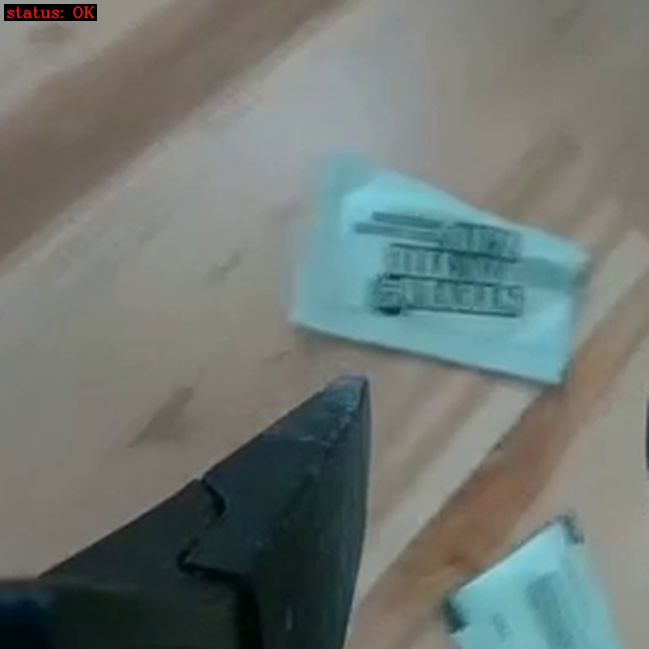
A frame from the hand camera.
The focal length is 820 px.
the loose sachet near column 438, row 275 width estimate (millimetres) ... 33
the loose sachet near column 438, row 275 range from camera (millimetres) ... 167
